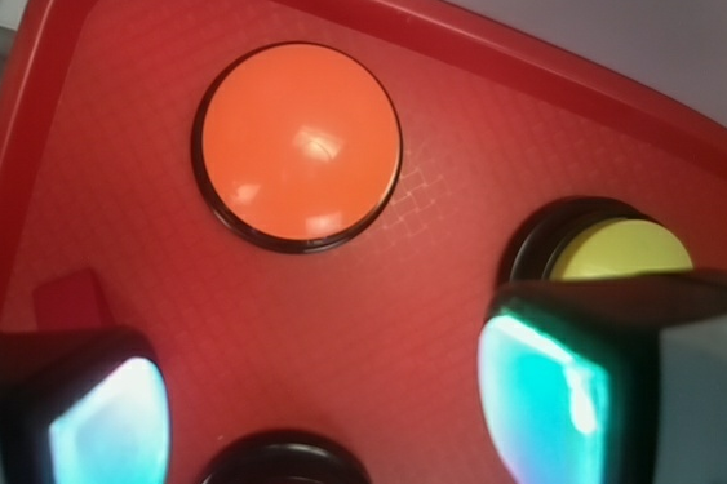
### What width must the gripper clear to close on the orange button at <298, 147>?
I'd say 2.9 in.

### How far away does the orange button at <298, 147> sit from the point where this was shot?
Somewhere near 6.0 in.

